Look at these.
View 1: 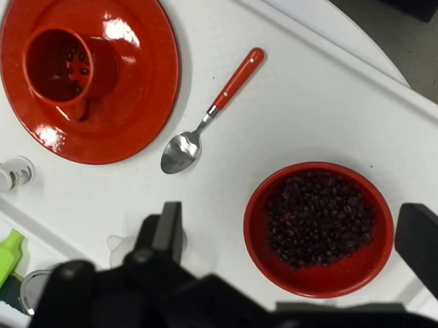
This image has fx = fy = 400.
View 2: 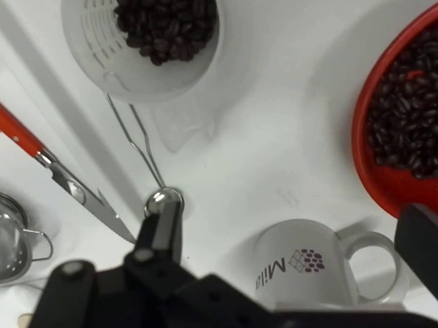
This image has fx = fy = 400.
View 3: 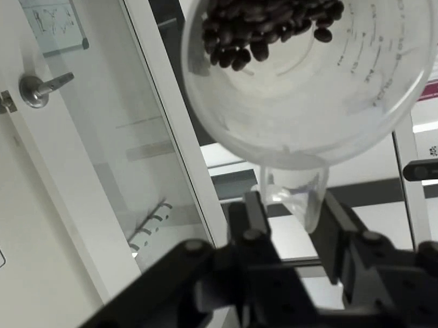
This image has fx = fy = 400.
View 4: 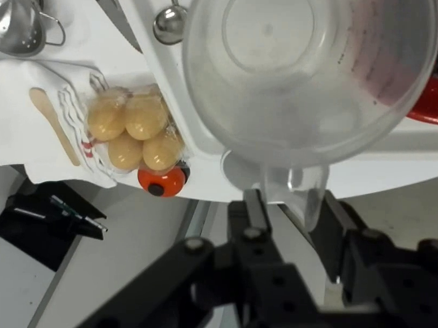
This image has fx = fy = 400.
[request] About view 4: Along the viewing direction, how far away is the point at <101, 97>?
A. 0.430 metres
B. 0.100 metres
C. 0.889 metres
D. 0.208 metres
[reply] A.
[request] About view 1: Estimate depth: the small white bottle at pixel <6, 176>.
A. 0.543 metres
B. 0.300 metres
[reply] A.
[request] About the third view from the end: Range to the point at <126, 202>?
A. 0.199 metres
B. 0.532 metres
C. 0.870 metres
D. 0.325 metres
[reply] D.
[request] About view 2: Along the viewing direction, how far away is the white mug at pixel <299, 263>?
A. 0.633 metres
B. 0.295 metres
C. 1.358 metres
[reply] B.
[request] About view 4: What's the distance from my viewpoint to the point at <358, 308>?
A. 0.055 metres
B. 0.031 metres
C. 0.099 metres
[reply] C.
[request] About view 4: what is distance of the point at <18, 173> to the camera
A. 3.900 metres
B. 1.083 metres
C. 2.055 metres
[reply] B.
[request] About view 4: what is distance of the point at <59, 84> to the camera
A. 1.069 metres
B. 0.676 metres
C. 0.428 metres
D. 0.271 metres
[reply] C.
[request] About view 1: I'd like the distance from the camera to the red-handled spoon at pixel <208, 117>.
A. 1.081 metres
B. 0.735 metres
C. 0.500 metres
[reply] C.
